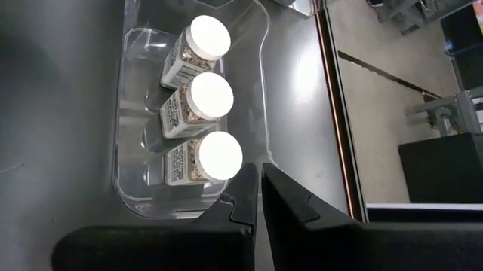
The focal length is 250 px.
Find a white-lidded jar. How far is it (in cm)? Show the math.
Pixel: (204, 42)
Edges: (175, 42), (213, 69)
Apparent size = sqrt((213 - 175)^2 + (69 - 42)^2) = 47 px
Physical size ≈ 5.0 cm
Distance = focal length * physical size / apparent size = 250 * 5.0 / 47 = 26.6 cm
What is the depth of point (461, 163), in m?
1.970
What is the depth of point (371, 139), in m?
2.189
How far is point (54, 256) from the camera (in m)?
0.035
